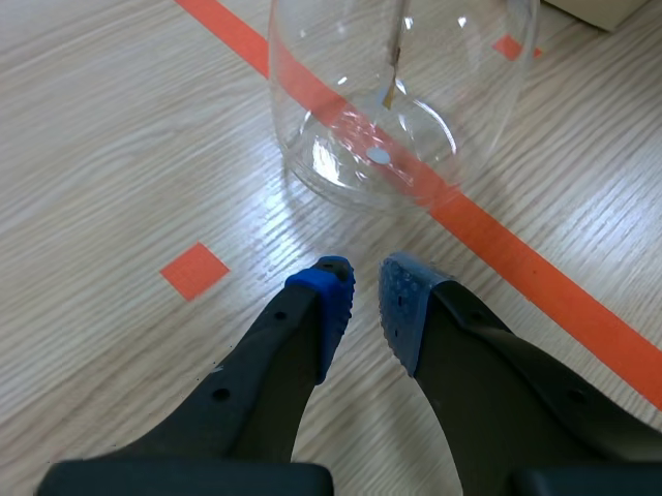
pixel (228, 171) depth value: 18.8 centimeters
lens-to-pixel (64, 431) distance: 13.6 centimeters
depth at pixel (44, 267): 16.5 centimeters
depth of pixel (617, 279): 16.4 centimeters
pixel (393, 472) range from camera: 13.1 centimeters
straight-line distance pixel (228, 171) to pixel (393, 472): 14.1 centimeters
camera-to-pixel (76, 260) distance: 16.6 centimeters
distance from camera to pixel (507, 339): 8.1 centimeters
